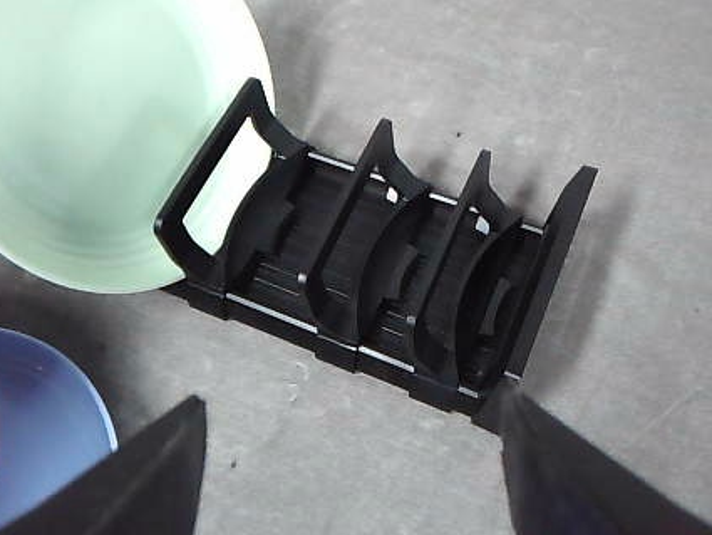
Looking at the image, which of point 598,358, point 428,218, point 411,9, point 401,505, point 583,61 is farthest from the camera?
point 411,9

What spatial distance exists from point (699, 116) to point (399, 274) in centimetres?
22.0

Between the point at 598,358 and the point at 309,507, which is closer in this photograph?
the point at 309,507

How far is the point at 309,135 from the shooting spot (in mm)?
483

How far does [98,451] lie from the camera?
382mm

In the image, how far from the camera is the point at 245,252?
41.8cm

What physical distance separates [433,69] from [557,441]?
1.409ft

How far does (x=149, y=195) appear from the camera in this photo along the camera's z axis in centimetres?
41.3

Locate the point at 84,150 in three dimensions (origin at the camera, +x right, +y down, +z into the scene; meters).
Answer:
(-0.142, -0.062, 0.393)

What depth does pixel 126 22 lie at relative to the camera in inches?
16.05

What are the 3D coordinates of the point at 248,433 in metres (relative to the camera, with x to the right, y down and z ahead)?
(-0.056, 0.086, 0.395)

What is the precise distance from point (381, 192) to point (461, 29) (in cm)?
15.5

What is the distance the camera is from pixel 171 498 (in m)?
0.10

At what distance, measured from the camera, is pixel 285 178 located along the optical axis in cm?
43.8

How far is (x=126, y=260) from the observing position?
0.39 metres

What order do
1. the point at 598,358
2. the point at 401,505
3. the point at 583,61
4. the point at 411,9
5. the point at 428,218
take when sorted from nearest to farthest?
the point at 401,505, the point at 598,358, the point at 428,218, the point at 583,61, the point at 411,9

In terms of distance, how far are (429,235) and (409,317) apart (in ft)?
0.34

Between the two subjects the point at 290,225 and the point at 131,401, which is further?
the point at 290,225

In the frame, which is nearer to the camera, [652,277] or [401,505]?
[401,505]

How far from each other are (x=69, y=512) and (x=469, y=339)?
31.9cm

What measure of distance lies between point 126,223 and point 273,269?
8.3 cm

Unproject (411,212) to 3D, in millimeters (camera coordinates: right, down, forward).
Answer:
(31, -31, 426)

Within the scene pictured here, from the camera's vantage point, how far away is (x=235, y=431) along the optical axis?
0.40 meters
